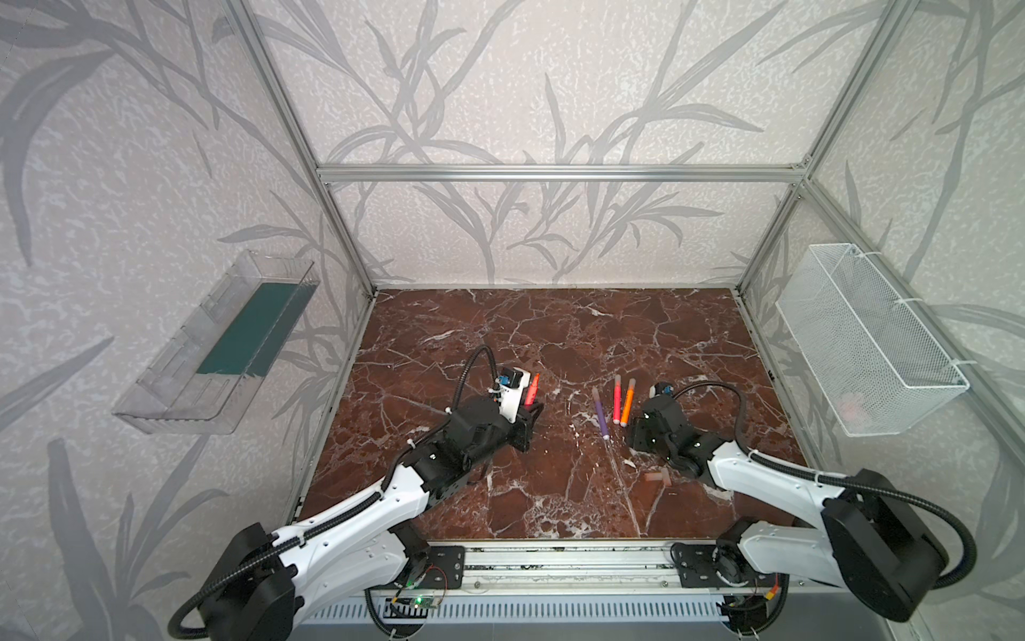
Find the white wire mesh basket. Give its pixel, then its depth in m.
(876, 364), 0.642 m
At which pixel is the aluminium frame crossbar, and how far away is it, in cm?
(537, 173), 97.1 cm
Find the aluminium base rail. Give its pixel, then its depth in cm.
(525, 567), 76.6 cm
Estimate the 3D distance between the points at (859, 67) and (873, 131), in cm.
13.1
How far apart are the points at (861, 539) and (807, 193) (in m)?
0.84
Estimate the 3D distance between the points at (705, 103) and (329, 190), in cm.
91.8
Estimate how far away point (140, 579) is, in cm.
56.4
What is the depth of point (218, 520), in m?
0.70
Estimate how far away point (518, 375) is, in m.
0.68
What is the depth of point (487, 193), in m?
1.04
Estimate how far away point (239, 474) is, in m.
0.75
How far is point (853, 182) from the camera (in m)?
0.85
